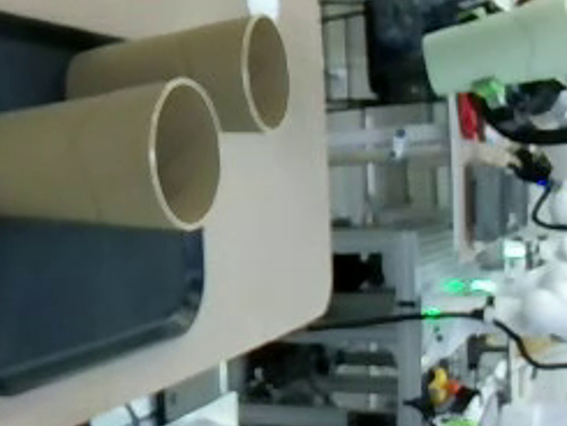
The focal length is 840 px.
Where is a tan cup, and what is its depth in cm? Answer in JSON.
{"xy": [123, 158], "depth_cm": 45.7}
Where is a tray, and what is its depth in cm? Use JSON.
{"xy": [47, 302], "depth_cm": 61.1}
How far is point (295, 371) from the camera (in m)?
2.950
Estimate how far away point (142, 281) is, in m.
0.726
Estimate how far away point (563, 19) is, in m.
0.815
